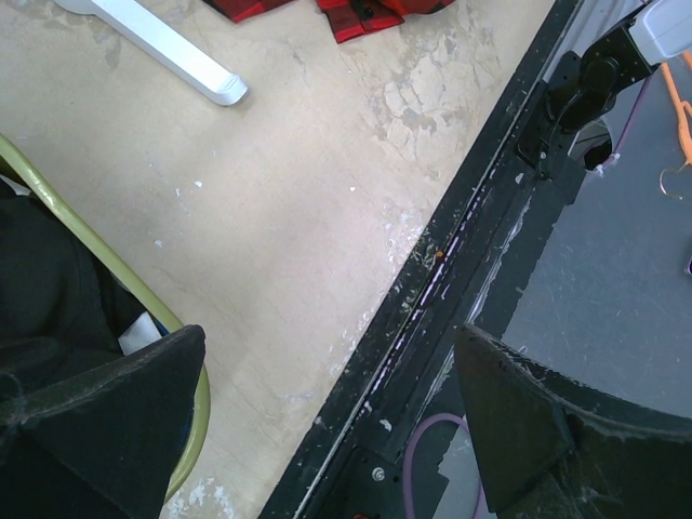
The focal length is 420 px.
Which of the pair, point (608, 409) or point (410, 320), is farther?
point (410, 320)

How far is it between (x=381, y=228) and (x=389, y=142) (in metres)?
0.11

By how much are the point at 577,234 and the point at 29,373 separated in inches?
23.39

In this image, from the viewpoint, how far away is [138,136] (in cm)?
41.5

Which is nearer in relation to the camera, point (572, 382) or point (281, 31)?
point (572, 382)

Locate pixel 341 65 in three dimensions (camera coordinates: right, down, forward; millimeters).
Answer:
(-12, -234, 496)

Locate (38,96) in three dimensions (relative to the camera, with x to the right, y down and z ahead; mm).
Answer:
(-295, -157, 392)

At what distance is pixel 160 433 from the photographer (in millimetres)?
112

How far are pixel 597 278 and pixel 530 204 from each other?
0.14 m

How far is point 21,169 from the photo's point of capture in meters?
0.23

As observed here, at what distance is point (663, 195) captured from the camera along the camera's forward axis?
0.62 meters

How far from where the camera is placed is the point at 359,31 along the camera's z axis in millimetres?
501

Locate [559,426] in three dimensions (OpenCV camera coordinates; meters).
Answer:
(0.038, 0.030, 0.076)

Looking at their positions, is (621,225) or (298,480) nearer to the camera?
(298,480)

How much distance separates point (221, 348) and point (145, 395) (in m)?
0.32

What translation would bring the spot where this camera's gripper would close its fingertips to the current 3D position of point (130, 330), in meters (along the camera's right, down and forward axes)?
(-0.140, 0.020, 0.132)

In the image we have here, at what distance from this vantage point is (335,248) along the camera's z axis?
463 millimetres

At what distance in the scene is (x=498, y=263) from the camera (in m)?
0.52

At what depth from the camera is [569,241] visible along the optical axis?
55.7cm

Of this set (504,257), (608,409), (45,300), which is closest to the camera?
(608,409)

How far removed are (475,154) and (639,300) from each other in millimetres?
312

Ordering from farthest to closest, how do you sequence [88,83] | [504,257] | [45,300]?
[504,257] → [88,83] → [45,300]

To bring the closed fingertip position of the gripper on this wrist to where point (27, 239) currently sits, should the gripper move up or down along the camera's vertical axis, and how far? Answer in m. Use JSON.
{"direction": "up", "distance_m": 0.039}

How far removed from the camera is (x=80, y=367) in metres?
0.23

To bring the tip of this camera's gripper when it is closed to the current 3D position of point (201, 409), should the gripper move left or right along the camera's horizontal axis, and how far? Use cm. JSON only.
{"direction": "left", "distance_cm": 8.1}

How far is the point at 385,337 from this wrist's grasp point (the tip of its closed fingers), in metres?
0.33
